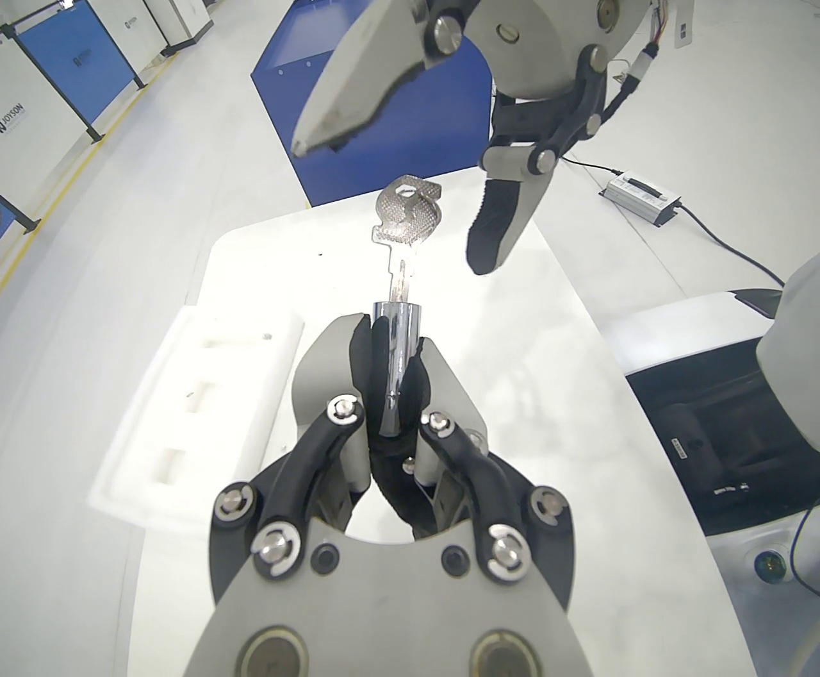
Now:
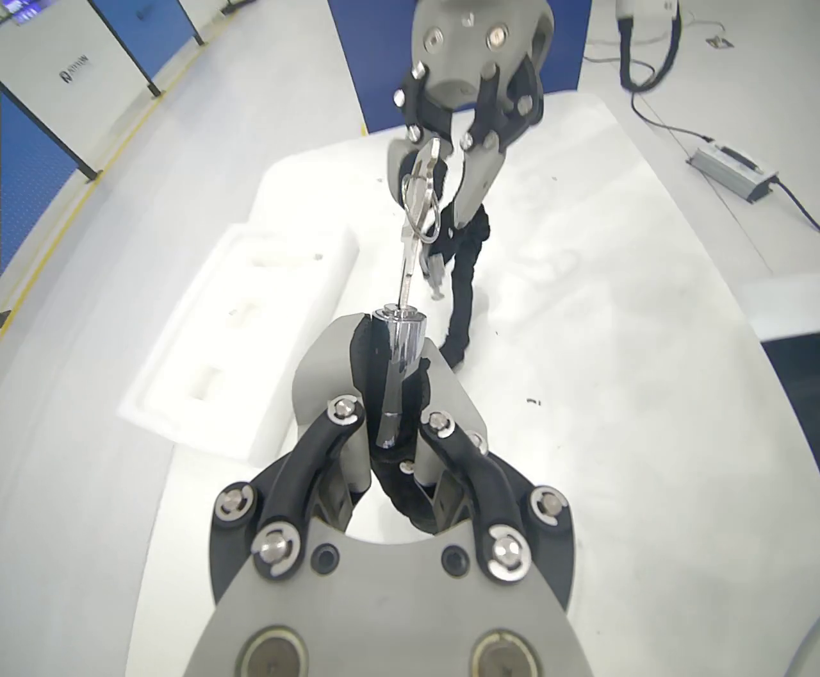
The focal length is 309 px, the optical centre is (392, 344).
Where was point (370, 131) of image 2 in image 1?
[313, 204]
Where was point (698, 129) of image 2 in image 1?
[608, 164]
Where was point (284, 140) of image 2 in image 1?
[231, 185]
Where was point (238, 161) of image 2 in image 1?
[185, 207]
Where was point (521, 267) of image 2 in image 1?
[442, 335]
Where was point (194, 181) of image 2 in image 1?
[140, 229]
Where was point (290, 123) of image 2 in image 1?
[237, 168]
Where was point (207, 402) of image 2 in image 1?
[172, 486]
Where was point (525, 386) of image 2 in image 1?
hidden
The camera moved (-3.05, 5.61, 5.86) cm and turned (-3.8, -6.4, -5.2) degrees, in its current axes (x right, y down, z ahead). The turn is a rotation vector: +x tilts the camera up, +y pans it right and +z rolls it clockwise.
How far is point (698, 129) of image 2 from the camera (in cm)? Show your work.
In image 1: (608, 164)
Lens distortion: too large to triangulate
Depth ≈ 118.8 cm
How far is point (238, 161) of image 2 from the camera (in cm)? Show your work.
In image 1: (185, 207)
Lens distortion: small
With the camera's turn undone = (185, 207) rotated by (3.8, 6.4, 5.2) degrees = (239, 175)
Disparity in y = 175 − 161 = 14 px
Pixels from centre = 175 − 344 = -169 px
Depth = (focal length × move down − pixels from centre × move ahead) ÷ disparity = (309 × 5.61 − (-169) × 5.86) ÷ 14 = (1733.49 − (-990.34)) ÷ 14 = 2723.83 ÷ 14 = 194.6 cm
